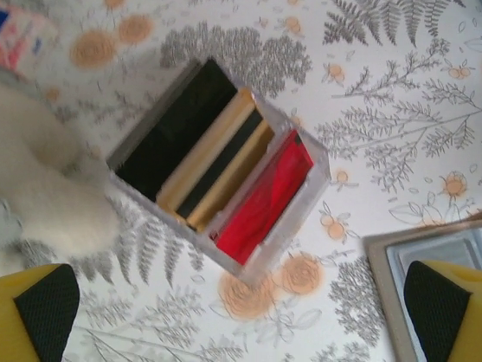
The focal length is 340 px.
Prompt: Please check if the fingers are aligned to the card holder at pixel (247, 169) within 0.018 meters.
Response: No.

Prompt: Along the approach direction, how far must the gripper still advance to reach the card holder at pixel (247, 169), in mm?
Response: About 133 millimeters.

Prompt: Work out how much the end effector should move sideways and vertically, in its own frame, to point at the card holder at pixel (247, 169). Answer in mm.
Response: 7 millimeters to the right; 38 millimeters down.

